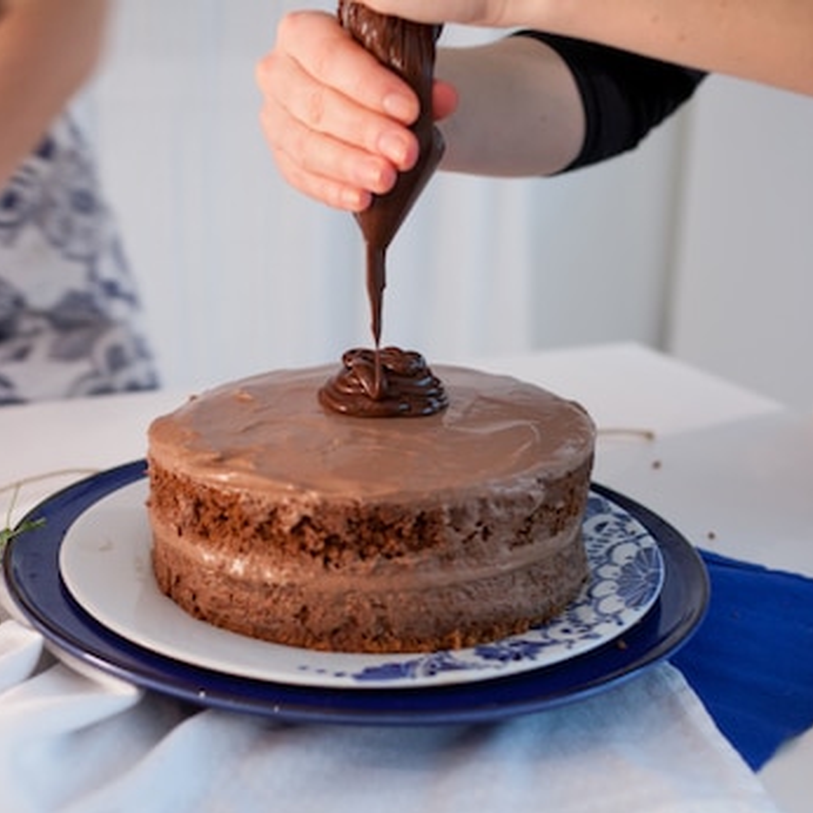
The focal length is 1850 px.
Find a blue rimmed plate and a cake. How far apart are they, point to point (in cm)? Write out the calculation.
Blue rimmed plate: at (351, 694), depth ≈ 73.9 cm
Cake: at (370, 513), depth ≈ 76.9 cm
Gap in the image plane ≈ 7.2 cm
Depth gap = 76.9 - 73.9 = 3.0 cm
Straight-line distance = √(gap in the image plane² + depth gap²) = √(7.2² + 3.0²) = 7.8 cm
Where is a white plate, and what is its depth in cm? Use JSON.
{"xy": [205, 644], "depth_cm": 76.5}
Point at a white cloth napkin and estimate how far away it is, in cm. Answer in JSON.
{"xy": [290, 785], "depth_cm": 71.3}
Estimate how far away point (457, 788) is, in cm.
71.6
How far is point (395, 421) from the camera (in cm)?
83.4
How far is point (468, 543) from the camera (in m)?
0.786
